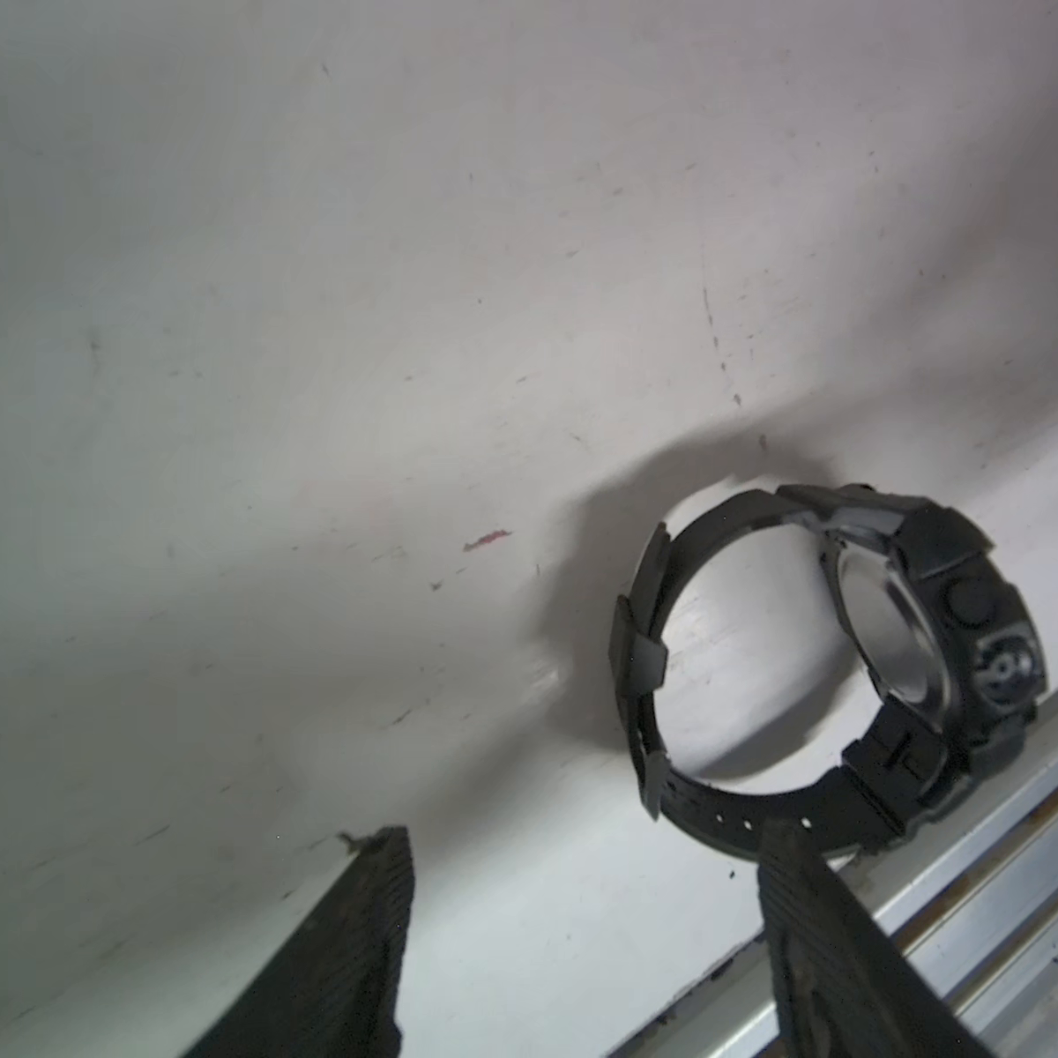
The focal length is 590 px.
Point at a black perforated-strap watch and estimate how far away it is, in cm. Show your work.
Location: (903, 553)
Endpoints: (617, 698), (1037, 637)
Size in the image = √((1037 - 617)² + (698 - 637)²) = 424 px
Physical size ≈ 7.7 cm
Depth = focal length × physical size / size in the image = 590 × 7.7 / 424 = 10.7 cm
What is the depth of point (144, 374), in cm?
10.3
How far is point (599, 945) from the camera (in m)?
0.137
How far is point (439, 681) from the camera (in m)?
0.122
